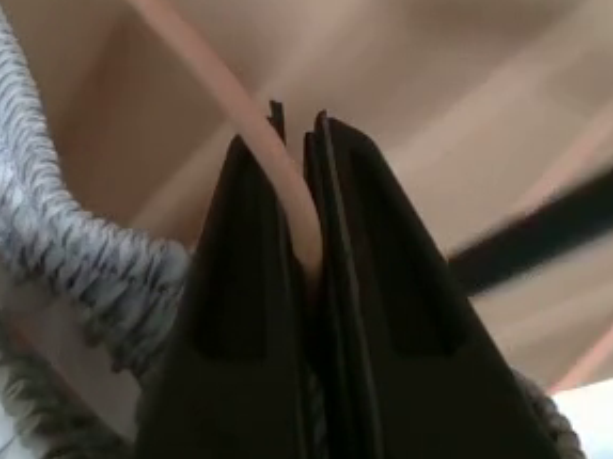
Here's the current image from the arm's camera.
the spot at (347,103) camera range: 70 cm.
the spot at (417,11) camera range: 59 cm.
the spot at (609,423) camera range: 103 cm.
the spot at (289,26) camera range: 59 cm.
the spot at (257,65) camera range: 64 cm.
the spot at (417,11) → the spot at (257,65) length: 15 cm.
